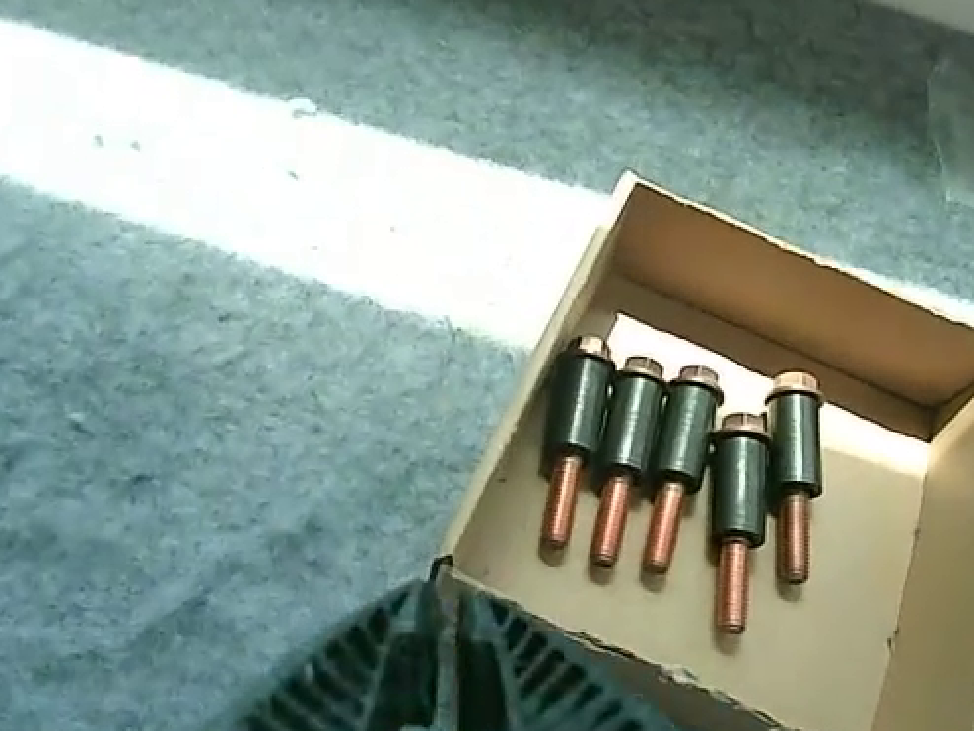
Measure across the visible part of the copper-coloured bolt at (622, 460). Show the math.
Real size ≈ 7.4 cm
Edge pixels: (599, 566), (646, 357)
Size in the image = √((646 - 599)² + (566 - 357)²) = 214 px
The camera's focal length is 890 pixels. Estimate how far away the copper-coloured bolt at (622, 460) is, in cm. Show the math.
Distance = focal length · real size / size in the image = 890 · 7.4 / 214 = 30.8 cm
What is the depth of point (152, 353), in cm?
29.9
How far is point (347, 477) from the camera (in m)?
0.291
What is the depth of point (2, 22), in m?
0.349
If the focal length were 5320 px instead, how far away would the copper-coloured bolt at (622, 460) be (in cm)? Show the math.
Distance = focal length · real size / size in the image = 5320 · 7.4 / 214 = 184.0 cm
